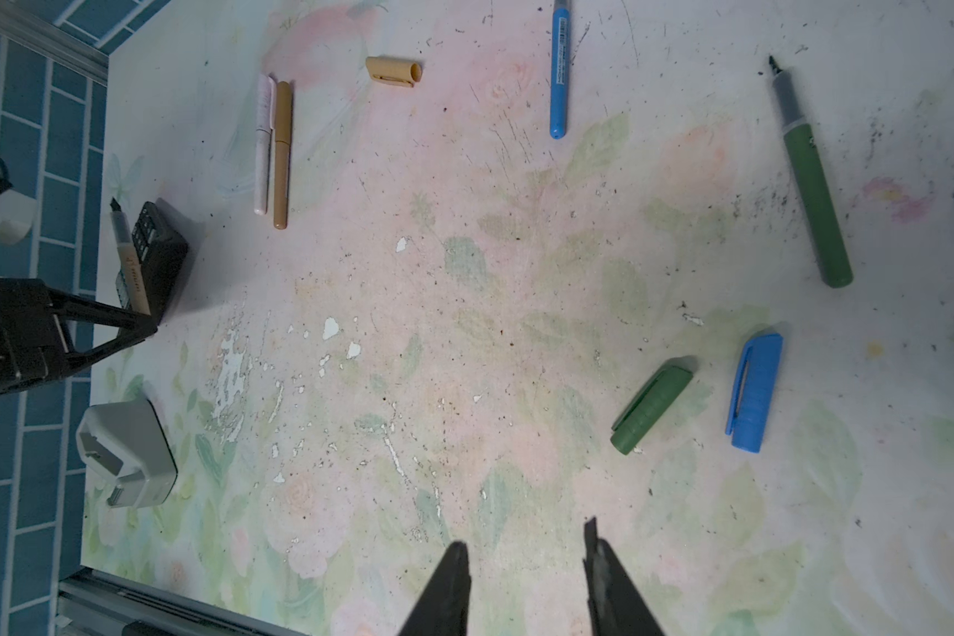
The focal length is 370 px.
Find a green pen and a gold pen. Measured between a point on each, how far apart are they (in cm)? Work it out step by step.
Green pen: pixel (828, 242), depth ~ 18.5 cm
Gold pen: pixel (284, 93), depth ~ 37.5 cm
Offset in the image plane ~ 43.6 cm
Depth offset = 37.5 - 18.5 = 19.0 cm
Total distance = sqrt(offset in the image plane**2 + depth offset**2) = sqrt(43.6**2 + 19.0**2) = 47.6 cm
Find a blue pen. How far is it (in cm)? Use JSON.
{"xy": [560, 24], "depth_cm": 25.1}
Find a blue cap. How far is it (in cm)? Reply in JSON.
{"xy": [758, 364], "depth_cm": 19.2}
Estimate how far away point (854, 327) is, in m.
0.186
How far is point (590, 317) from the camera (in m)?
0.240
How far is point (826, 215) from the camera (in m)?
0.186
